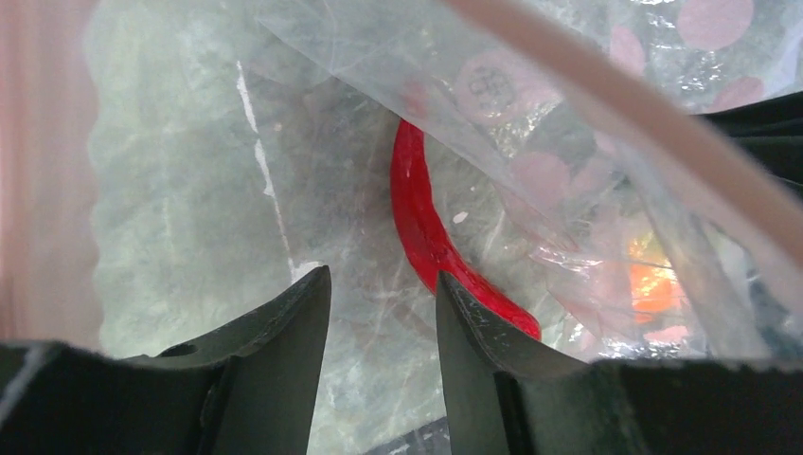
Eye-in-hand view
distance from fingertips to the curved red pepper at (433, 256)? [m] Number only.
0.054
